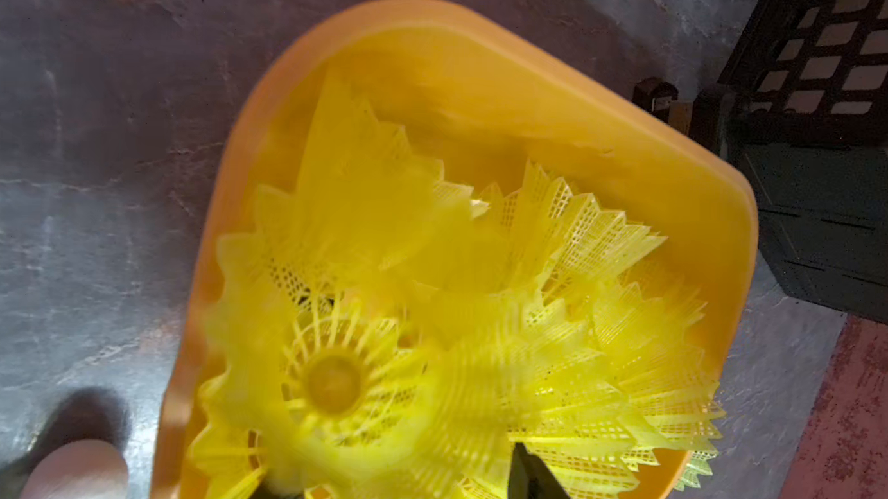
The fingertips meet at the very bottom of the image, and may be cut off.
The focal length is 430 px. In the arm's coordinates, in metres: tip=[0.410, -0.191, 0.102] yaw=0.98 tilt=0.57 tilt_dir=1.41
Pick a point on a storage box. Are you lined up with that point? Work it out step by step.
Storage box: at (462, 18)
Going straight down, the gripper lands at: (292, 323)
Offset right in the picture ≈ 0.026 m
Offset up in the picture ≈ 0.094 m
Picture right, in the arm's axes = (cos(yaw), sin(yaw)) = (cos(0.98), sin(0.98)) = (0.557, 0.830)
Picture up, in the arm's axes = (-sin(yaw), cos(yaw)) = (-0.830, 0.557)
Move = offset right * picture right + offset up * picture up = 0.026 * (0.557, 0.830) + 0.094 * (-0.830, 0.557) = (-0.064, 0.074) m
New position = tip + move = (0.410, -0.191) + (-0.064, 0.074) = (0.346, -0.117) m
Length of the move = sqrt((-0.064)^2 + 0.074^2) = 0.098 m
Lined up (within 0.02 m)? 0.098 >= 0.02, so no
